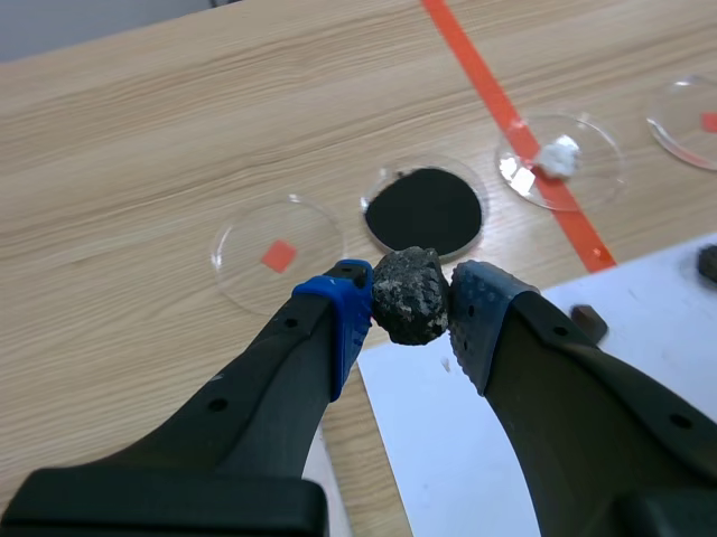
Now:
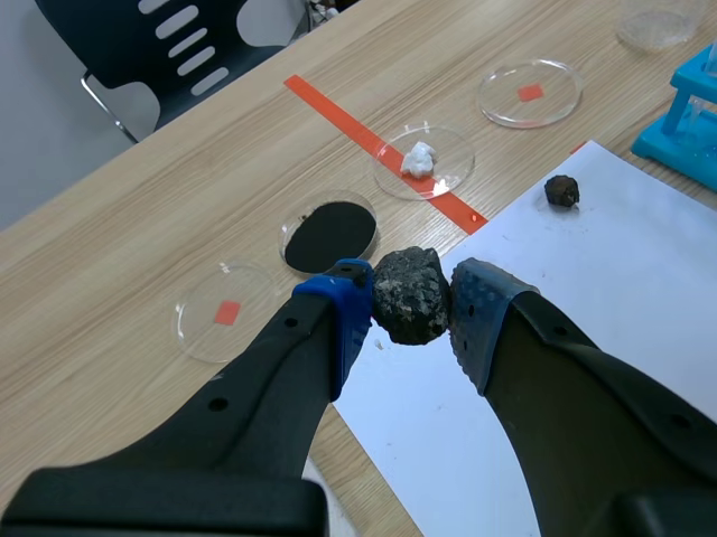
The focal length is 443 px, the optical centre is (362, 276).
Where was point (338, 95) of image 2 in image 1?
[481, 37]
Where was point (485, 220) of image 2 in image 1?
[613, 263]
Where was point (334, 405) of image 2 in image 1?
[375, 416]
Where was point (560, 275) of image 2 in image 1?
[683, 366]
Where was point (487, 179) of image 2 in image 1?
[631, 213]
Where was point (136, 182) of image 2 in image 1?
[212, 54]
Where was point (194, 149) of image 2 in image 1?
[291, 38]
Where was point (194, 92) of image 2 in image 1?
out of view
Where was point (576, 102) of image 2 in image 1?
out of view
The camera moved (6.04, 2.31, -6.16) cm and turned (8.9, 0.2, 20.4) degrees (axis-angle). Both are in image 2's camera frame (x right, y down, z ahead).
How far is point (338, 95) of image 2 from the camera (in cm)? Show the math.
Match in image 1: (481, 37)
Lens distortion: small
Corrected for the turn = (481, 37) rotated by (-8.9, -0.2, -20.4) degrees = (398, 95)
Disparity in x = 398 - 338 = 60 px
Pixels from centre = 398 - 362 = 36 px
Depth = (focal length * move right - pixels from centre * move ahead) / disparity = (443 * 6.04 - 36 * (-6.16)) / 60 = (2675.72 - (-221.76)) / 60 = 2897.48 / 60 = 48.3 cm
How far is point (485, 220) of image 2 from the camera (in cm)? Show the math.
Match in image 1: (613, 263)
Lens distortion: small
Corrected for the turn = (613, 263) rotated by (-8.9, -0.2, -20.4) degrees = (601, 245)
Disparity in x = 601 - 485 = 116 px
Pixels from centre = 601 - 362 = 239 px
Depth = (focal length * move right - pixels from centre * move ahead) / disparity = (443 * 6.04 - 239 * (-6.16)) / 116 = (2675.72 - (-1472.24)) / 116 = 4147.96 / 116 = 35.8 cm
